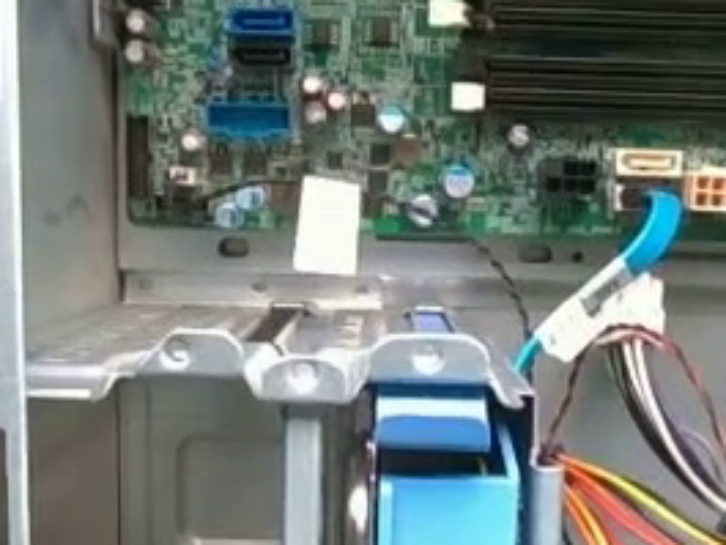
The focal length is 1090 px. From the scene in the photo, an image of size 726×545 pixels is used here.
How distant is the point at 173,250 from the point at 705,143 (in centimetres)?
15.0

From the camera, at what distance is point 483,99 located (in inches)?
11.23

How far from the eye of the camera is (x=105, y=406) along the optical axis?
0.305 m

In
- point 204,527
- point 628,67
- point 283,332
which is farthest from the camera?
point 204,527

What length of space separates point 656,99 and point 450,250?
69 mm

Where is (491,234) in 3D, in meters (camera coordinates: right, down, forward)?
(0.036, -0.010, 0.300)

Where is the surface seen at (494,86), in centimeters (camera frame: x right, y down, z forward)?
(3.5, -4.9, 29.0)

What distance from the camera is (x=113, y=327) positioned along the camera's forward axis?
0.766 feet

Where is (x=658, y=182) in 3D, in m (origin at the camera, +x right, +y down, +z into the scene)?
(0.080, -0.024, 0.292)

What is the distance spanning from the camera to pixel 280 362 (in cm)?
15.9

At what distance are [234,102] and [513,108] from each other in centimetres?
7.4

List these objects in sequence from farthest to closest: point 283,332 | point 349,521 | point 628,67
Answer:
point 628,67, point 283,332, point 349,521

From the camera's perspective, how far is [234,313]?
287mm

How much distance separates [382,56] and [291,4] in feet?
0.091

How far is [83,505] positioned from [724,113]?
0.650 ft

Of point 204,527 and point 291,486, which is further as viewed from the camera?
point 204,527

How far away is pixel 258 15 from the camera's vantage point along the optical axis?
293 mm

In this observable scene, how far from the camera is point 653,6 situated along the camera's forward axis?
0.291 m

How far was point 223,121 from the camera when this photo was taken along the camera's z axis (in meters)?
0.296

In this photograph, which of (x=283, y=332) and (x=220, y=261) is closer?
(x=283, y=332)

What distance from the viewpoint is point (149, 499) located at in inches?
12.58

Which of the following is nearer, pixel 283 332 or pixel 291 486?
pixel 291 486

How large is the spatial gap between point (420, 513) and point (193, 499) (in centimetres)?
17.3
